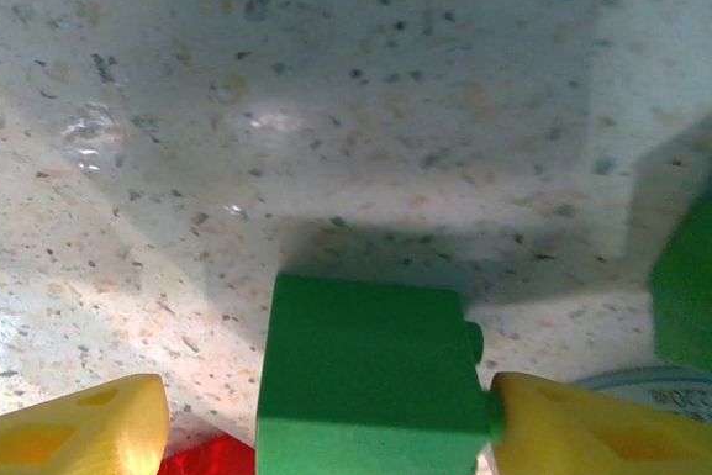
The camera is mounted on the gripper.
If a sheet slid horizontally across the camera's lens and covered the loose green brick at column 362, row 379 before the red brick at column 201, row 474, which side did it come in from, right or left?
right

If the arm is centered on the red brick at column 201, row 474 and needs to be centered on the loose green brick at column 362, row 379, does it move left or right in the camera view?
right

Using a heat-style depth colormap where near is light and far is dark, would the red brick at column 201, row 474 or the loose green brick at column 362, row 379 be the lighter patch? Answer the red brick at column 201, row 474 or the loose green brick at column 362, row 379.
the loose green brick

